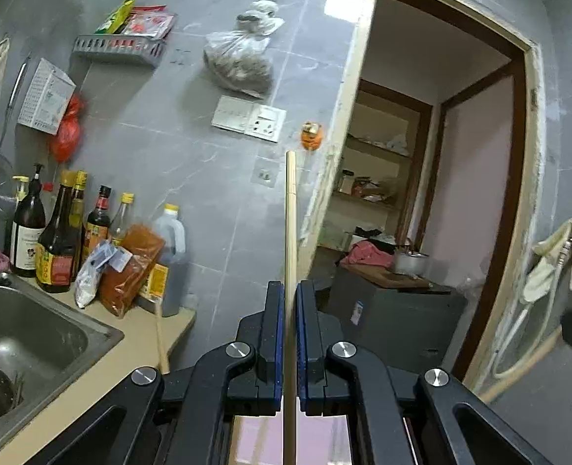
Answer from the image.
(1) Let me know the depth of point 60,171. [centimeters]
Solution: 66.6
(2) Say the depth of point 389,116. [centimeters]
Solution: 206.2
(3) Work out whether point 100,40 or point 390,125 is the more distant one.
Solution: point 390,125
